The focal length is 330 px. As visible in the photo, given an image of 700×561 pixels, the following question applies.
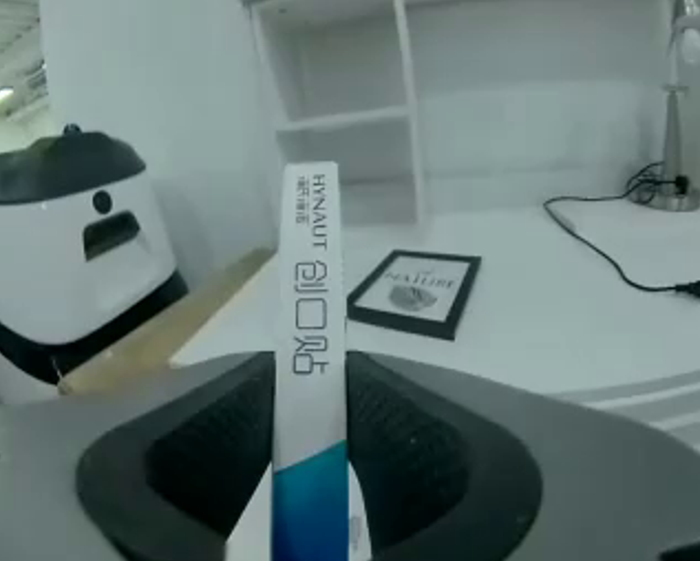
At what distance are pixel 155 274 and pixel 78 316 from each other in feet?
0.81

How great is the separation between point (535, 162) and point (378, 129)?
39.4cm

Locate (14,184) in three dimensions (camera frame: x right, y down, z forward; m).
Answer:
(-0.625, -0.138, 0.428)

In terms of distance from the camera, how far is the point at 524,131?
2.285ft

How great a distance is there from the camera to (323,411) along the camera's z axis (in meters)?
0.11

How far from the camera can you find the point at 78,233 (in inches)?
21.74

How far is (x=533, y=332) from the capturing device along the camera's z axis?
0.37 metres

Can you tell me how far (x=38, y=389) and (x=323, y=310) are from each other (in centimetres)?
77.1

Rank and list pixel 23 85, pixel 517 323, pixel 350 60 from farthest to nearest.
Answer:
pixel 23 85, pixel 350 60, pixel 517 323

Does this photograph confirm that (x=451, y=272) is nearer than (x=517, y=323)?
No

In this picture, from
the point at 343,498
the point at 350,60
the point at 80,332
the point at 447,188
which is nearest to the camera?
the point at 343,498

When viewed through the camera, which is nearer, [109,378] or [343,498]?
[343,498]

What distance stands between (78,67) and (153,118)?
0.47 meters

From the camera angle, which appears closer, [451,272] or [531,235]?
[451,272]

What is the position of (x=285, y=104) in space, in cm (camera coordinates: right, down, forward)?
(-13.4, -37.0, 63.1)

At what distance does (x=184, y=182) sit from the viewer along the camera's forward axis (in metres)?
0.96

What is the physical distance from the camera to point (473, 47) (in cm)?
62.4

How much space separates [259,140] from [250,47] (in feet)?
1.09

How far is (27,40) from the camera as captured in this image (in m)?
2.02

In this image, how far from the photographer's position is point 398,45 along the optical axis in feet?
2.11

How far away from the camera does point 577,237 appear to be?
55.4 cm

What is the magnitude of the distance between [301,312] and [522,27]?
2.763 feet

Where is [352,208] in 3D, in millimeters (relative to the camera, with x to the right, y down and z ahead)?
(7, -181, 841)
